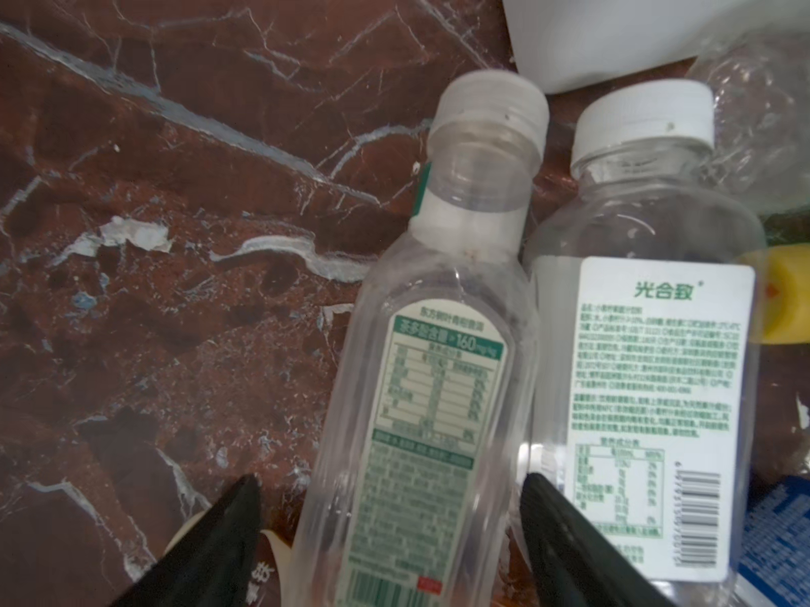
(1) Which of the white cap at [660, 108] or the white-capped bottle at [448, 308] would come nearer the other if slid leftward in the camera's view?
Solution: The white cap
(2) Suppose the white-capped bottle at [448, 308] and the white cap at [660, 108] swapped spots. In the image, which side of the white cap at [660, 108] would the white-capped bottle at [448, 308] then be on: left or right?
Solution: Right
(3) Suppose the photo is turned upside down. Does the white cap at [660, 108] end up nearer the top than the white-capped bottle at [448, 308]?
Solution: No
